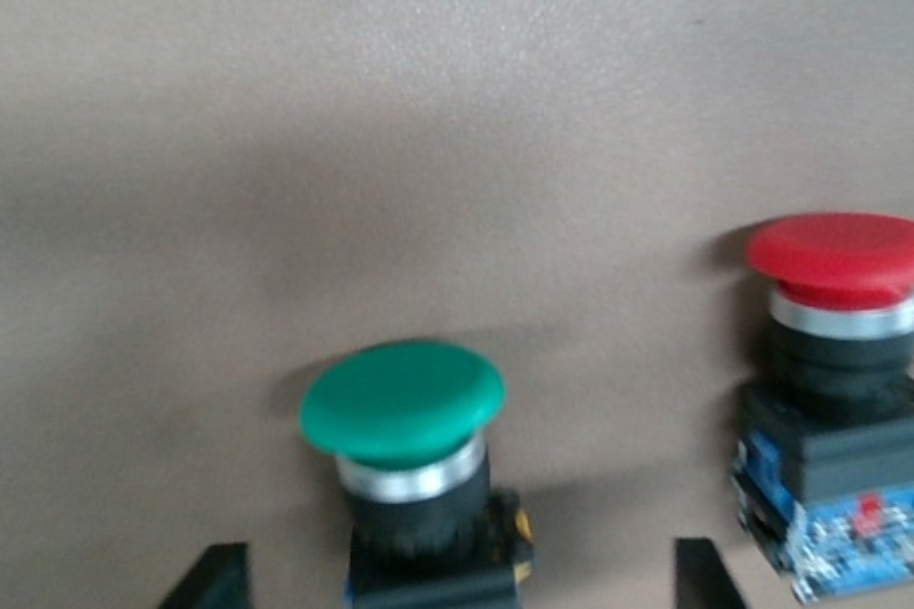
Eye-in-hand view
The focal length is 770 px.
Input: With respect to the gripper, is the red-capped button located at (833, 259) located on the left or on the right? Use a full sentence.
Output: Relative to my fingers, the red-capped button located at (833, 259) is on my right.
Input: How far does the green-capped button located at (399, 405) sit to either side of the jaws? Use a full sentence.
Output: Centering the tool tip on the green-capped button located at (399, 405) calls for a sideways translation of 1.0 centimetres left.
